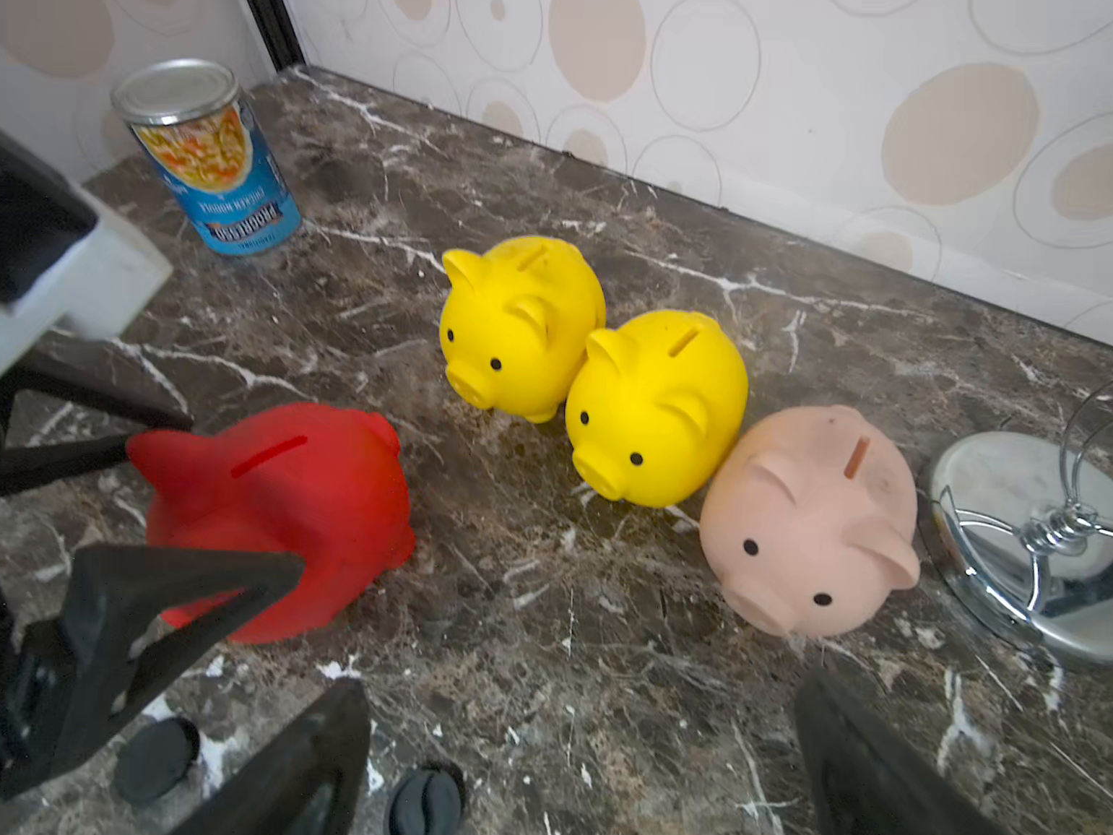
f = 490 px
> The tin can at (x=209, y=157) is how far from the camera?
36.8 cm
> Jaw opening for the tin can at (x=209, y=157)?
8.0 cm
